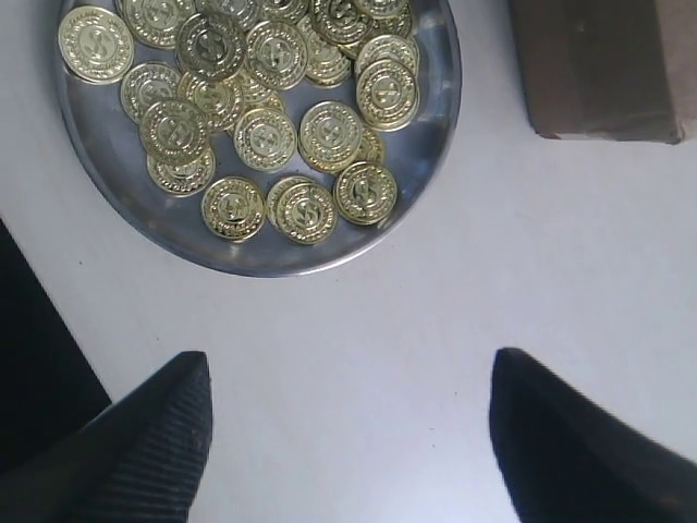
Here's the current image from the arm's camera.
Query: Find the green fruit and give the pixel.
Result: I'd need a view that shows the green fruit, and this one doesn't.
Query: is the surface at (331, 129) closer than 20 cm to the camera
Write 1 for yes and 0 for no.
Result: 0
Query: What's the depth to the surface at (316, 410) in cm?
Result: 32.1 cm
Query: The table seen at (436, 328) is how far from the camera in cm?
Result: 32.8 cm
